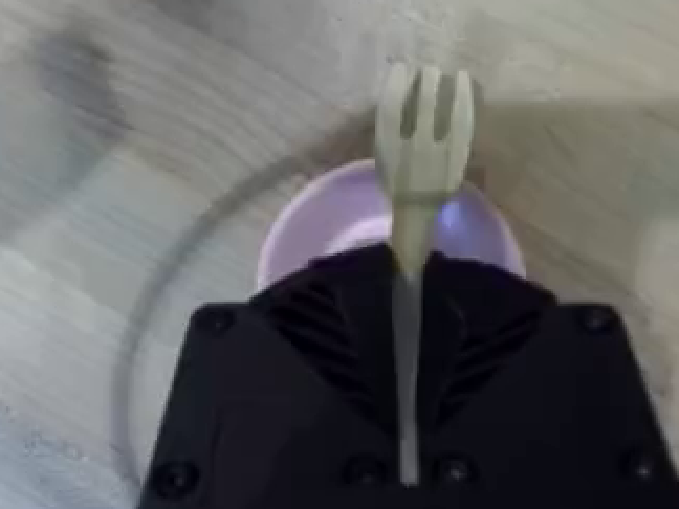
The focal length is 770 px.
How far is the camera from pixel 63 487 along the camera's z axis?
0.259 metres

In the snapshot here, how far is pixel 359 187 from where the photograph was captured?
0.735ft

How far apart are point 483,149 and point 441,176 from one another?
0.128 feet

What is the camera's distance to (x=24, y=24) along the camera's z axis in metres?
0.242

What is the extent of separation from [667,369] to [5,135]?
0.217m

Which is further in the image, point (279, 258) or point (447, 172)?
point (279, 258)

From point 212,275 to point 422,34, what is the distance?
0.098 metres

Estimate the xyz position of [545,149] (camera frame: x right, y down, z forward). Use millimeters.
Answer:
(62, -31, 224)

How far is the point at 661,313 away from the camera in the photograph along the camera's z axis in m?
0.225

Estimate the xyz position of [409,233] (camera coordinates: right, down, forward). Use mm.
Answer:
(18, -5, 194)

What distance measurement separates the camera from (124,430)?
254 mm

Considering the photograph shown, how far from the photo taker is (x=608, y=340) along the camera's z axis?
0.505ft

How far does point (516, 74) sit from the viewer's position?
22.2 cm

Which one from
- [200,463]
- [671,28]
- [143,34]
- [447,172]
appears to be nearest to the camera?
[200,463]

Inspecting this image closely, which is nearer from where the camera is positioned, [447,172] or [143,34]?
[447,172]

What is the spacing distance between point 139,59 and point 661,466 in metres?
0.187

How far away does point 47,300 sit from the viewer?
0.252 meters

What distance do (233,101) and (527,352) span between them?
0.418 ft

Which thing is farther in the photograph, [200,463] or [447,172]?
[447,172]

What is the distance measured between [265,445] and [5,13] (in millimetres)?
179

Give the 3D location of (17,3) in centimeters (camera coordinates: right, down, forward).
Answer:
(-9.9, -7.8, 24.2)

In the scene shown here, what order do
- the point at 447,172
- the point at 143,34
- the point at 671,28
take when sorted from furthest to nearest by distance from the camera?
the point at 143,34 → the point at 671,28 → the point at 447,172

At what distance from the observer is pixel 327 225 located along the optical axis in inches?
9.02
